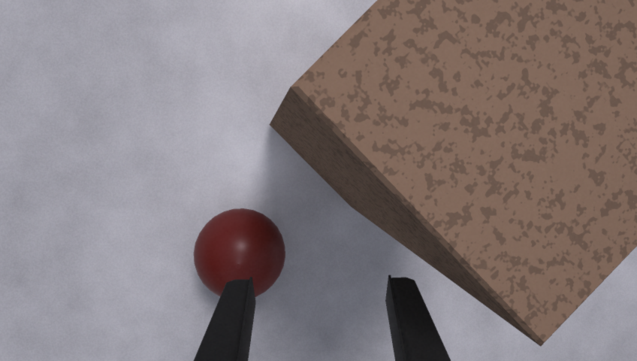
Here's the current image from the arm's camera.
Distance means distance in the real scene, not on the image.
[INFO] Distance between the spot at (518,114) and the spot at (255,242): 0.139 m
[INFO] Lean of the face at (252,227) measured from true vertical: 39°
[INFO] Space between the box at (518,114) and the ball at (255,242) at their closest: 0.032 m
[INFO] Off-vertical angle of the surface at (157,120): 90°
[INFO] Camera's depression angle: 81°
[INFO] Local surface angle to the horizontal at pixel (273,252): 48°
